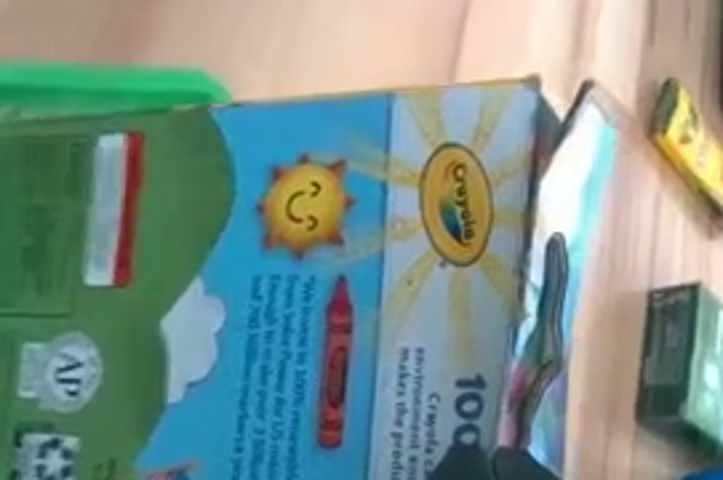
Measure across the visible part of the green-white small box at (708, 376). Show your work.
Physical size ≈ 7.6 cm
Edges: (704, 445), (714, 296)
Apparent size = sqrt((714 - 704)^2 + (445 - 296)^2) = 149 px
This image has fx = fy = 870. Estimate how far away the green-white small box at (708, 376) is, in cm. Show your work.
Distance = focal length * physical size / apparent size = 870 * 7.6 / 149 = 44.4 cm
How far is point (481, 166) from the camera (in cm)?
12.2
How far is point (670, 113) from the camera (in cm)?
46.4
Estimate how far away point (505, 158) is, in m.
0.12
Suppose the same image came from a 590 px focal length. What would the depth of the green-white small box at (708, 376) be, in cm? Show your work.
Distance = focal length * physical size / apparent size = 590 * 7.6 / 149 = 30.1 cm
